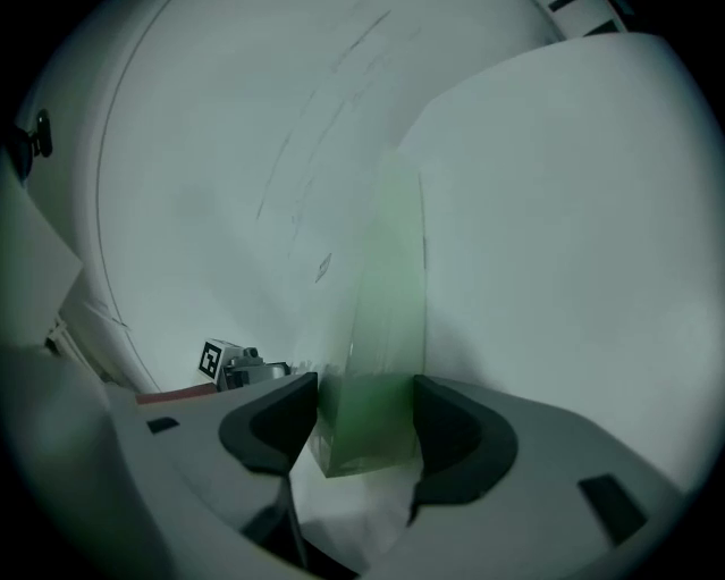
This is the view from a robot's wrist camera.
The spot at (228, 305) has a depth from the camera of seventy-six centimetres.
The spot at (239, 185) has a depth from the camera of fifty centimetres.
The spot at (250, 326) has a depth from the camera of eighty-six centimetres.
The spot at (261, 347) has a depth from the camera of ninety-five centimetres.
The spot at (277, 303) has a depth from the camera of eighty centimetres.
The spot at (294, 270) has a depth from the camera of seventy-two centimetres.
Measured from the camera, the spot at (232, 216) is fifty-five centimetres away.
